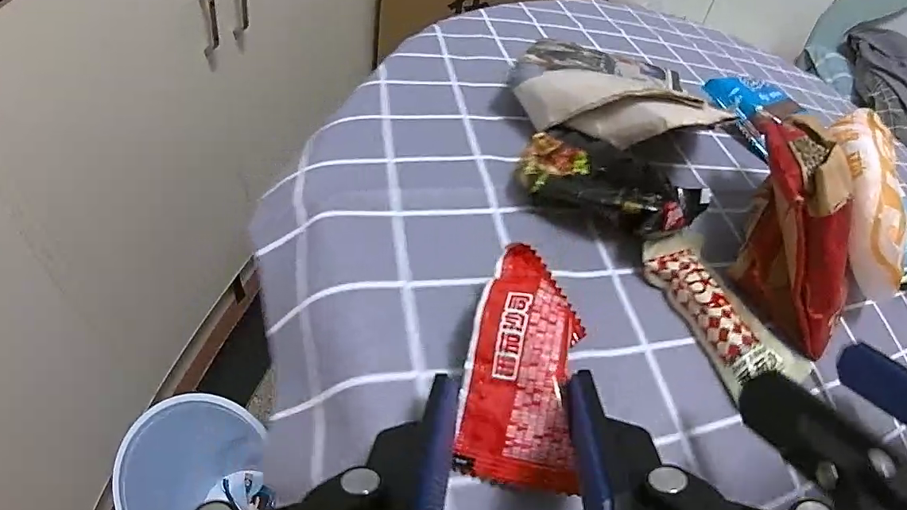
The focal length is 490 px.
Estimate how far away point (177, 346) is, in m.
0.712
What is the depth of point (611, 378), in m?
0.152
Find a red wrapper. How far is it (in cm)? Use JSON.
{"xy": [526, 360], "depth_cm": 12.6}
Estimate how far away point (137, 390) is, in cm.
61.2
